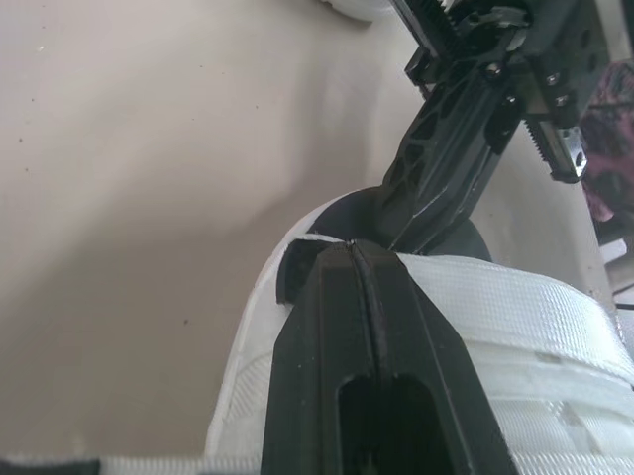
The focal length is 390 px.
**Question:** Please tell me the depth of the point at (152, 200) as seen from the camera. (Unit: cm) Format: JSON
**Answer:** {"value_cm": 12.8}

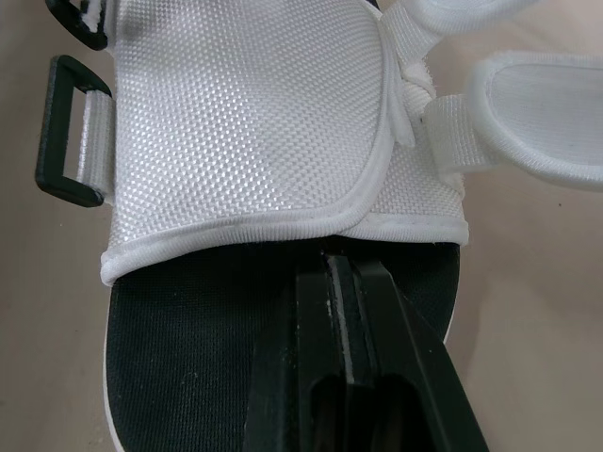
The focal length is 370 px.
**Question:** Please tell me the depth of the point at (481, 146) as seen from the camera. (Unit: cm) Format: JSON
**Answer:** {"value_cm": 9.5}

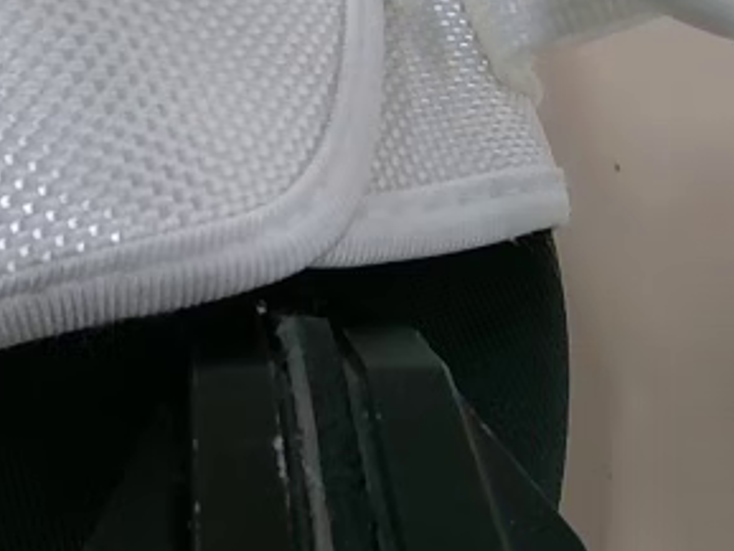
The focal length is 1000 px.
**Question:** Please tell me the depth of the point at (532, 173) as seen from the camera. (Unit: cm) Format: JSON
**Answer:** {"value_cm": 11.1}

